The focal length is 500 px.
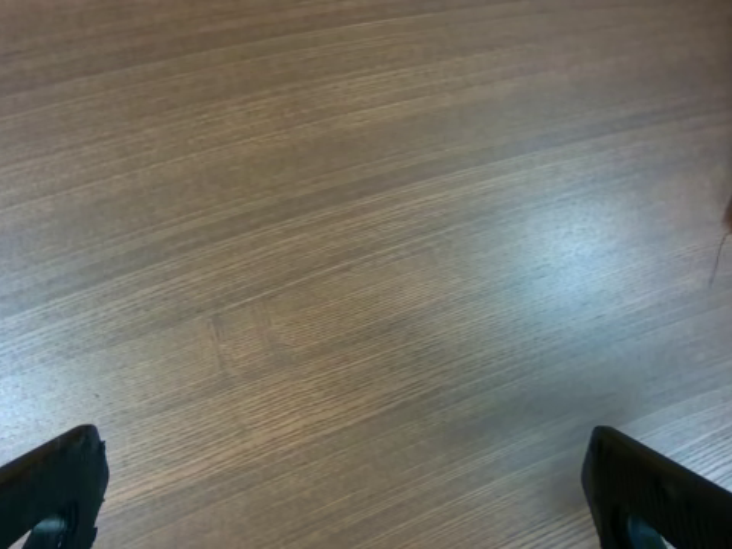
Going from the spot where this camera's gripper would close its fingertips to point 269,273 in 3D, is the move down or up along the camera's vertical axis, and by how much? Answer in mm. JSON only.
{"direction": "up", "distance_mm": 35}

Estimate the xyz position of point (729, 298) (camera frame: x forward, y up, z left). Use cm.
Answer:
(44.8, -2.1, -32.4)

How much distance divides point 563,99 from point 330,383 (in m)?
0.31

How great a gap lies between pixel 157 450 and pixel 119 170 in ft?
0.62

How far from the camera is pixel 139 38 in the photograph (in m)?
0.35

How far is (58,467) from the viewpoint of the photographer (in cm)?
7.8

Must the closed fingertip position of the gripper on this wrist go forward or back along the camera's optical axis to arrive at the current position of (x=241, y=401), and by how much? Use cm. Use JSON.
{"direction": "forward", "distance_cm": 23.8}

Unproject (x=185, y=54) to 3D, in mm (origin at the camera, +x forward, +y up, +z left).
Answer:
(353, 160, 131)

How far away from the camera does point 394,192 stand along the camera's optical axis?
0.38m

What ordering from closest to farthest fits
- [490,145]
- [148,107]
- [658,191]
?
[148,107], [490,145], [658,191]

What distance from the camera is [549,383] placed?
392 mm

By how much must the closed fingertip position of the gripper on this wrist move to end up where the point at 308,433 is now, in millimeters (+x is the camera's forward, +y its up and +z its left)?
(246, -76, 36)

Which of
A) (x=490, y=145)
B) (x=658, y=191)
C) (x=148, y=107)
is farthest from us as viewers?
(x=658, y=191)

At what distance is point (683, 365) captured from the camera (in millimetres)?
427

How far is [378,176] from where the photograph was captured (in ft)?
1.24

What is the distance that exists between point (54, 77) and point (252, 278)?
0.19 m

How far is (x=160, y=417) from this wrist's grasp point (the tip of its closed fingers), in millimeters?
266

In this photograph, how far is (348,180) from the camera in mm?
372

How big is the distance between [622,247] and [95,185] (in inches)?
16.33

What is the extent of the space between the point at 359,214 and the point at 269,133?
0.291 feet

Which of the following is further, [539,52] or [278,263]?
[539,52]

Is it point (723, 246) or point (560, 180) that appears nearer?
point (560, 180)

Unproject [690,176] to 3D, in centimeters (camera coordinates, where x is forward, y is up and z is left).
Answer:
(45.4, 8.9, -29.3)

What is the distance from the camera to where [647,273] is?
0.43 metres

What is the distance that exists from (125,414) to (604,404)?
1.178 ft

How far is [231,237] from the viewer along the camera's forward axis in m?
0.34

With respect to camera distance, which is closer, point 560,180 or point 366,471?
point 366,471
